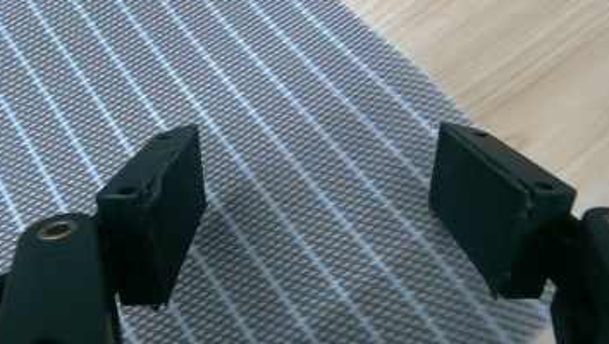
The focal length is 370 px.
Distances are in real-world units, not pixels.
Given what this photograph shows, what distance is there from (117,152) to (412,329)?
0.360ft

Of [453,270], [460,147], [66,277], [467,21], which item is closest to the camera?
[66,277]

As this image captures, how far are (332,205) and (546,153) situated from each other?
0.231 ft

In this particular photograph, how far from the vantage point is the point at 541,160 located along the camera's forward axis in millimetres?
120

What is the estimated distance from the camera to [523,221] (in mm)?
72

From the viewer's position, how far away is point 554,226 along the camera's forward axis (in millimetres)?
72

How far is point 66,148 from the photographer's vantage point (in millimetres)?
127

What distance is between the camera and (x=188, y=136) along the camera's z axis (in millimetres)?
92

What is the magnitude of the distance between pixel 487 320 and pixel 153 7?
0.159m

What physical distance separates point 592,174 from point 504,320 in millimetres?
55

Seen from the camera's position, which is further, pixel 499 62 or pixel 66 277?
pixel 499 62

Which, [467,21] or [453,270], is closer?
[453,270]

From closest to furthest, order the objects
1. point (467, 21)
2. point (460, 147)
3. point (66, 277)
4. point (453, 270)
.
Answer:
point (66, 277), point (460, 147), point (453, 270), point (467, 21)

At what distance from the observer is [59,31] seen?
142mm

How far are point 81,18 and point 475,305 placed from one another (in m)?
0.173

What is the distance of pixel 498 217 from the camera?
7.8cm

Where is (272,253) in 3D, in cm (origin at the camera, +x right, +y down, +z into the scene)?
(-1.0, 2.5, 11.5)

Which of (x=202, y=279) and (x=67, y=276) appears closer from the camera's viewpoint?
(x=67, y=276)

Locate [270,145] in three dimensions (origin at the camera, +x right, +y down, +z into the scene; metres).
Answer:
(-0.011, -0.009, 0.126)

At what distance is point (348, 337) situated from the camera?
0.107 meters

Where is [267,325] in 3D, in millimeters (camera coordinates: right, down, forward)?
(-11, 45, 109)

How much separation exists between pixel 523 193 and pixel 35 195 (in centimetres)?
14.1

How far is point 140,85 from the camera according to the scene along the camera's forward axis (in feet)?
0.440
